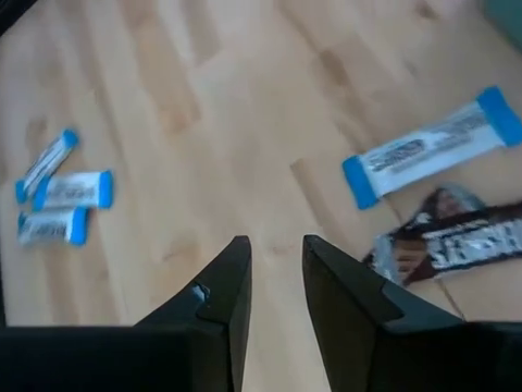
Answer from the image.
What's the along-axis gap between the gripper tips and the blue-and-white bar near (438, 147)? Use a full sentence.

Along the gripper's pointing direction, the blue-and-white bar near (438, 147) lies ahead of the fingertips by 9.6 cm.

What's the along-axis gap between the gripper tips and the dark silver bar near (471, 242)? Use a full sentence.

Along the gripper's pointing direction, the dark silver bar near (471, 242) lies ahead of the fingertips by 5.9 cm.

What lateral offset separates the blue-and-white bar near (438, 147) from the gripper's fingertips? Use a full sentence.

I need to move sideways to line up with the blue-and-white bar near (438, 147), and the move is 9.3 cm to the right.

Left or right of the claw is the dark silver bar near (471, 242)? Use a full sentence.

To line up with the dark silver bar near (471, 242), the gripper must shift right.

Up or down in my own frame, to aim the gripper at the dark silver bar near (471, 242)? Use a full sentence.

To aim directly at the dark silver bar near (471, 242), the end effector must shift, in its own frame, down.

